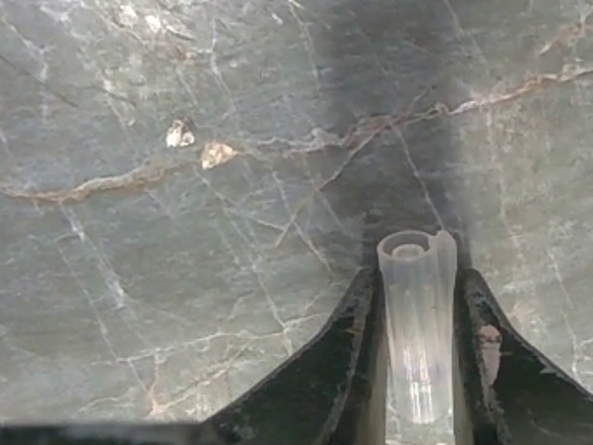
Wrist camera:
The range from the camera to the spot at (257, 121) is 13.7cm.
From the lens, the spot at (133, 369) is about 16.5cm away.
The distance from the camera to the spot at (103, 103) is 13.7cm.
The estimated depth of the spot at (229, 391) from the camera is 16.6cm.
The camera is separated from the spot at (68, 25) by 13.1cm.
Looking through the camera, the spot at (529, 140) is about 13.5cm away.
Looking through the camera, the spot at (231, 199) is about 14.4cm away.
